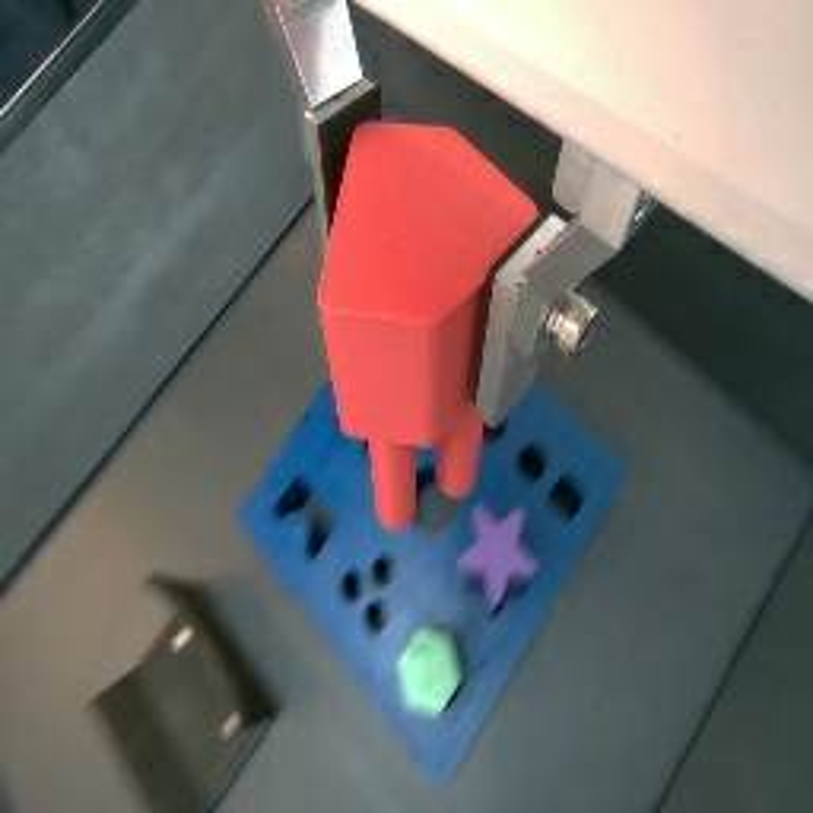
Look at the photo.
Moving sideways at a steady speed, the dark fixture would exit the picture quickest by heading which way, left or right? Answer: left
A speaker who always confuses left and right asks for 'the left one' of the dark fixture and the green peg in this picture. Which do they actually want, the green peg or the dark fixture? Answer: the green peg
